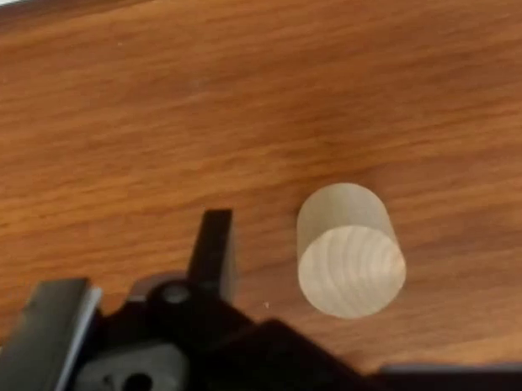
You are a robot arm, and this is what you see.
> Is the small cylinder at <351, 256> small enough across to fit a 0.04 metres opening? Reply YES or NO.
YES
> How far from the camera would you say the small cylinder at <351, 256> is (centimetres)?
About 15.8 centimetres.
